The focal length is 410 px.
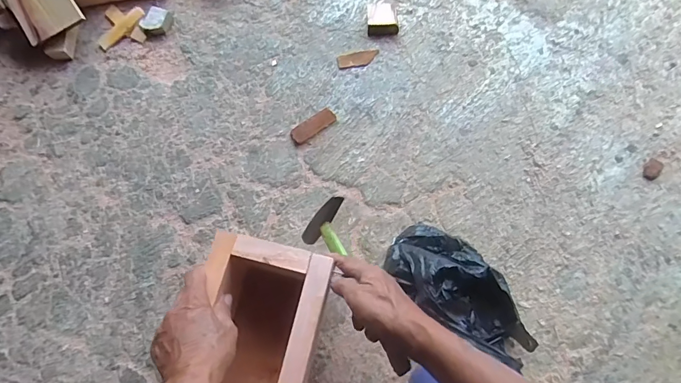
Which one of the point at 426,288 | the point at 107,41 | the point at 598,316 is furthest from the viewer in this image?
the point at 107,41

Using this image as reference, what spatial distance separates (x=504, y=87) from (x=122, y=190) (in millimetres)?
726

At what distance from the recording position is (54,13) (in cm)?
77.9

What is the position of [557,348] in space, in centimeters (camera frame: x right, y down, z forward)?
(32.6, 23.7, 63.2)

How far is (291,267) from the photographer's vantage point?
1.651ft

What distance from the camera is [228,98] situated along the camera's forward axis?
2.581 ft

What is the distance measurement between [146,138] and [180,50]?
0.673ft

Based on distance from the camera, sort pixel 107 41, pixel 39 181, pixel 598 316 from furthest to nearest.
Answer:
pixel 107 41
pixel 39 181
pixel 598 316

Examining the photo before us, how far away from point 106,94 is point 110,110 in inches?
1.56

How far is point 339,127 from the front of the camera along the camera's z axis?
757 mm

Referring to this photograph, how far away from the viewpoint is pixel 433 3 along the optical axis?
84.4 cm

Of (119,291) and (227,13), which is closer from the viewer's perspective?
(119,291)

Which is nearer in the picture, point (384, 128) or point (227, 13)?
point (384, 128)

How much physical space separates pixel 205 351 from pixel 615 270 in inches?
24.60

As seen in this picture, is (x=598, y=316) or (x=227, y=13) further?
(x=227, y=13)

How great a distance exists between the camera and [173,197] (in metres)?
0.73

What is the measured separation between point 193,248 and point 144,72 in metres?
0.39

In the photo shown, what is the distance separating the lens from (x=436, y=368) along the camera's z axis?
0.41m

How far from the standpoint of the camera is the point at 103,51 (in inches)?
32.84

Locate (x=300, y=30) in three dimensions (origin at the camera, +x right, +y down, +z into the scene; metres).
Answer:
(-0.081, -0.329, 0.832)

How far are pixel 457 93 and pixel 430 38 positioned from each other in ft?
0.44

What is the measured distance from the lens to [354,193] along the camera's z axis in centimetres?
71.6

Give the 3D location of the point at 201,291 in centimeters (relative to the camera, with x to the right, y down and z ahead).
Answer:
(-15.5, 11.2, 45.8)
